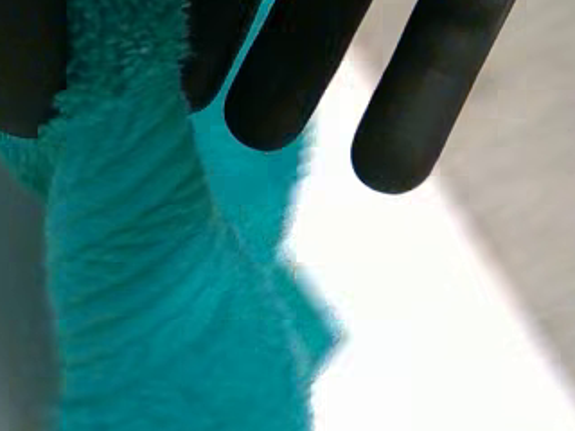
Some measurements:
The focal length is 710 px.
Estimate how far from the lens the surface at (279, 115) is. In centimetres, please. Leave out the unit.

13.9

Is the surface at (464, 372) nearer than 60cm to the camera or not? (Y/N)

Y

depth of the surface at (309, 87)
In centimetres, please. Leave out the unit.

14.0

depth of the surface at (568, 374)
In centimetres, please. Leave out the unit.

60.8

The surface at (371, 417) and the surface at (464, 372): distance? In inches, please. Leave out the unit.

5.1

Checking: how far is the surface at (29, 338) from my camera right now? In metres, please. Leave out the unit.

0.207

